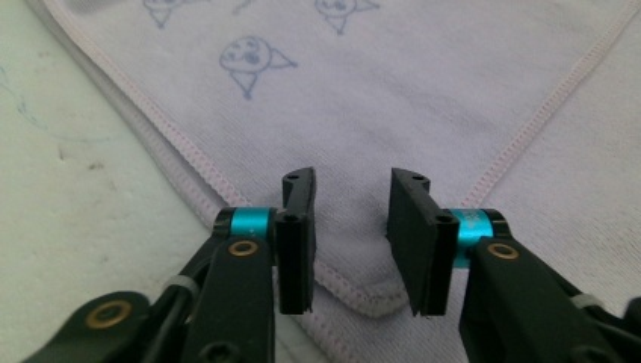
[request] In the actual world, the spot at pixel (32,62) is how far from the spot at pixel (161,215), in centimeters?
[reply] ~9.6 cm
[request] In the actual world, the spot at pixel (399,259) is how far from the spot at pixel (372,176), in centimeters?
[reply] ~2.9 cm
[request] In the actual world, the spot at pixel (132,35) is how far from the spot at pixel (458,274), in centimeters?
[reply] ~16.4 cm
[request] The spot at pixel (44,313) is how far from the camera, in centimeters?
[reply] Approximately 9.7 cm.
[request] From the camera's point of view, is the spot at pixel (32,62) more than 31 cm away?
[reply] No.
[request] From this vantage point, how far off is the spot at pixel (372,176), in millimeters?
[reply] Estimated at 105 mm.
